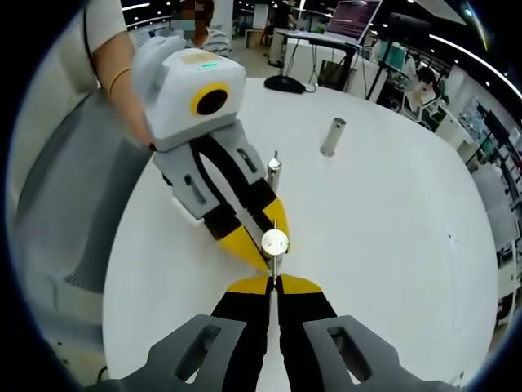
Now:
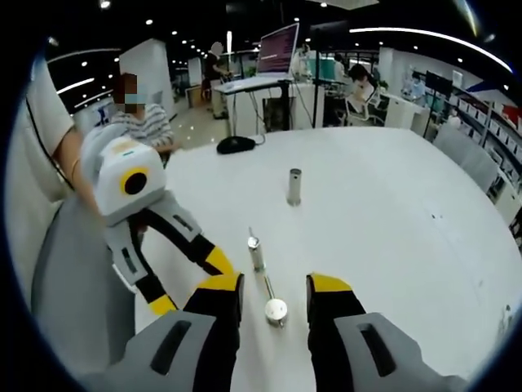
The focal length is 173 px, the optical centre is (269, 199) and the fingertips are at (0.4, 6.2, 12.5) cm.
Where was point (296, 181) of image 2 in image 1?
[338, 130]
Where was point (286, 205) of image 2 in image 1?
[318, 152]
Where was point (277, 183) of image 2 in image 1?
[316, 130]
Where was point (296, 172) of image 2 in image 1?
[340, 122]
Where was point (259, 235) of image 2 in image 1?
[283, 161]
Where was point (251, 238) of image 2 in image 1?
[274, 160]
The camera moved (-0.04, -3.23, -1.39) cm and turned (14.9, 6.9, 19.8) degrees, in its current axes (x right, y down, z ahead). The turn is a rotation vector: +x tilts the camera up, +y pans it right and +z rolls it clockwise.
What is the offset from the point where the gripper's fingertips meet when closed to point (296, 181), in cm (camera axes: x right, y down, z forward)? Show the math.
Same point in image 1: (338, 130)
Lens distortion: too large to triangulate
Estimated depth ≈ 27.0 cm
Right of the camera = (x − centre x) × depth ÷ focal length = (296 − 269) × 27.0 ÷ 173 = 4.2 cm
Down from the camera = (y − centre y) × depth ÷ focal length = (181 − 199) × 27.0 ÷ 173 = -2.8 cm
From the fingertips = (right, down, depth) − fingertips = (4.2, -2.8, 27.0) − (0.4, 6.2, 12.5) = (3.8, -9.0, 14.5) cm
If I closed now, would that point be between the fingertips? no
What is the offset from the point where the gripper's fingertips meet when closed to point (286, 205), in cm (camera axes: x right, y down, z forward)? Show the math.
Same point in image 1: (318, 152)
Lens distortion: too large to triangulate
Estimated depth ≈ 30.5 cm
Right of the camera = (x − centre x) × depth ÷ focal length = (286 − 269) × 30.5 ÷ 173 = 3.0 cm
Down from the camera = (y − centre y) × depth ÷ focal length = (205 − 199) × 30.5 ÷ 173 = 1.1 cm
From the fingertips = (right, down, depth) − fingertips = (3.0, 1.1, 30.5) − (0.4, 6.2, 12.5) = (2.6, -5.1, 18.0) cm
If I closed now, would that point be between the fingertips? no
